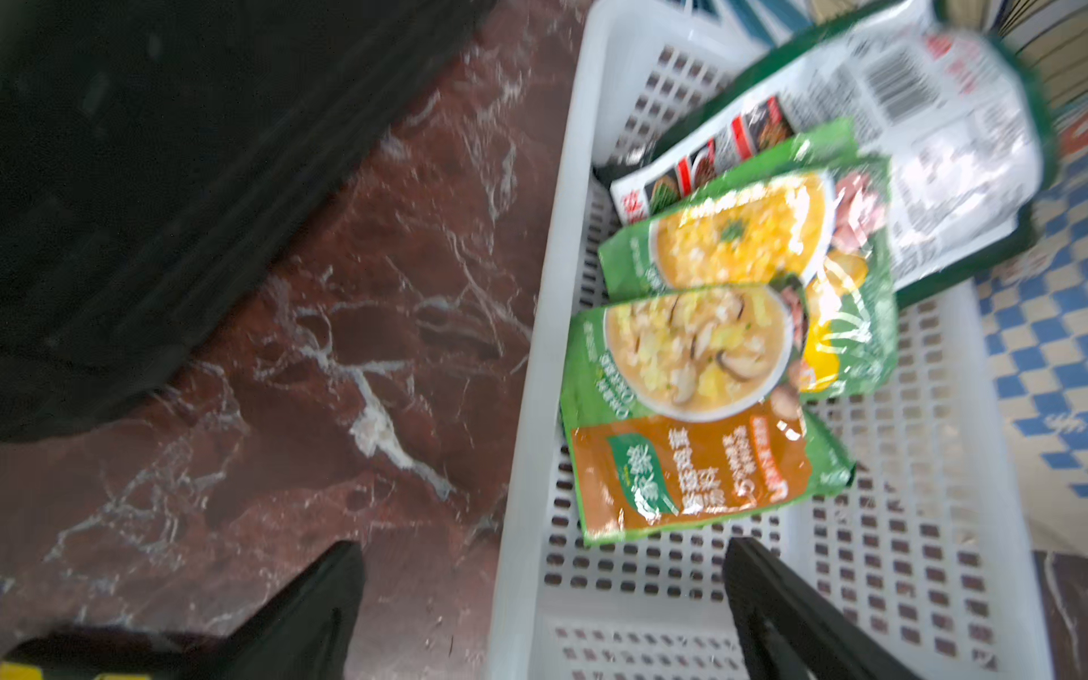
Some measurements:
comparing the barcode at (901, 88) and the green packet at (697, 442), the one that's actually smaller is the barcode.
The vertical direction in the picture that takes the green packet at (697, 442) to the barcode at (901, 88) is up.
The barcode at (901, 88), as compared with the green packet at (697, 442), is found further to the right in the image.
